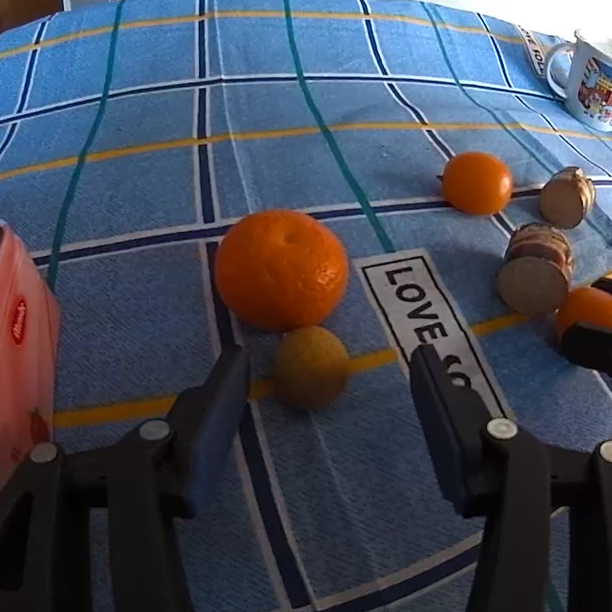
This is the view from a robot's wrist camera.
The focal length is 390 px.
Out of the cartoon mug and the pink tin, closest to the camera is the pink tin.
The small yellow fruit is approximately 0.026 m in width.
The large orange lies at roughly 0.125 m from the camera.
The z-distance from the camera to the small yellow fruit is 0.117 m.
